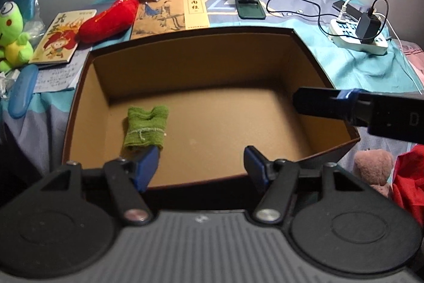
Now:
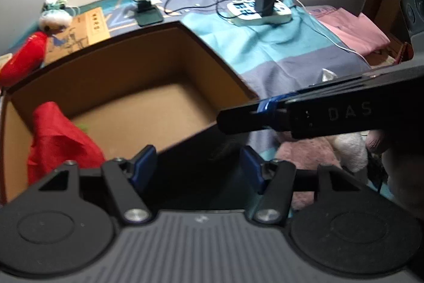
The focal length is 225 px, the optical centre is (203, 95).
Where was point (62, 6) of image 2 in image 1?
out of view
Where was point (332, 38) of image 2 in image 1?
[417, 83]
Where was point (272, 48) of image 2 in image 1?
[364, 78]
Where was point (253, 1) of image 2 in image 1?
[355, 24]
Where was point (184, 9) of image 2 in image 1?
[287, 12]
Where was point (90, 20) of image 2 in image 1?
out of view
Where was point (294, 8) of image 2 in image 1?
[390, 41]
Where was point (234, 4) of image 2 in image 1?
[337, 22]
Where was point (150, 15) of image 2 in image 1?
[252, 9]
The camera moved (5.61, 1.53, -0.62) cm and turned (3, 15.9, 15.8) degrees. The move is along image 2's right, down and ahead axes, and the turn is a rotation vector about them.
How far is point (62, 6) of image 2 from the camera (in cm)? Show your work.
In image 1: out of view, so can't triangulate
Estimated depth ≈ 50.0 cm
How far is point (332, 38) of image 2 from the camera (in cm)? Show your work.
In image 1: (417, 83)
Lens distortion: too large to triangulate
Estimated depth ≈ 52.2 cm
